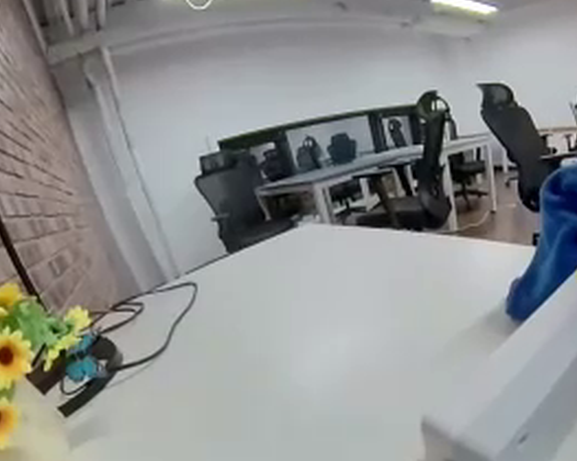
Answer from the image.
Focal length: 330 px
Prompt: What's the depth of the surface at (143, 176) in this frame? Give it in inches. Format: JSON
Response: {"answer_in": 135.4}

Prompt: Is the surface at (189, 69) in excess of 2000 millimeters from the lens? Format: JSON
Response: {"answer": true}

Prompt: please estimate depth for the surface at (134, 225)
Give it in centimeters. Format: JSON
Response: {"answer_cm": 347.5}

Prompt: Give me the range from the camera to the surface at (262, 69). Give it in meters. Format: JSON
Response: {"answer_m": 3.950}

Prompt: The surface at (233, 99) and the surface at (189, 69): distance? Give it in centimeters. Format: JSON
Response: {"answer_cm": 56.9}

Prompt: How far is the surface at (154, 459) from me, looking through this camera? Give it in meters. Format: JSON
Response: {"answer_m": 0.191}

